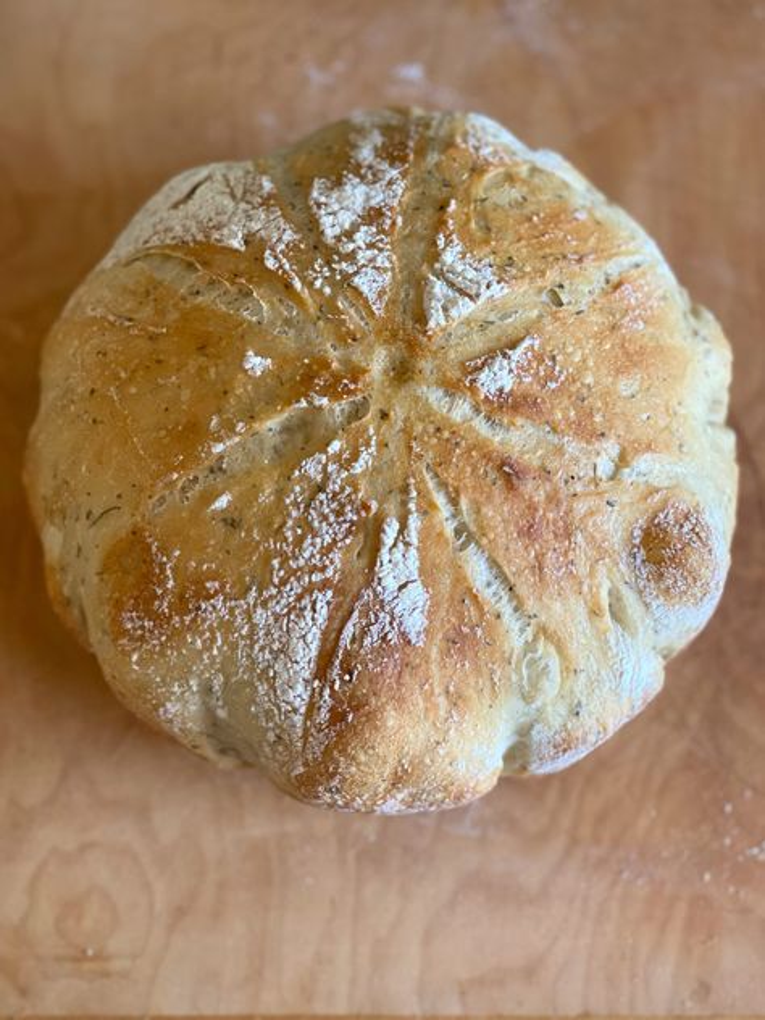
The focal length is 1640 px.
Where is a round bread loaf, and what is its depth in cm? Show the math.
Location: (386, 464)
Edges: (33, 444), (735, 478)
Apparent size = sqrt((735 - 33)**2 + (478 - 444)**2) = 703 px
Physical size ~ 23.5 cm
Distance from the camera = focal length * physical size / apparent size = 1640 * 23.5 / 703 = 54.8 cm
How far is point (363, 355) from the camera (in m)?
0.54
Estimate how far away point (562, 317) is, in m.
0.56
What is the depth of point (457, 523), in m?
0.54
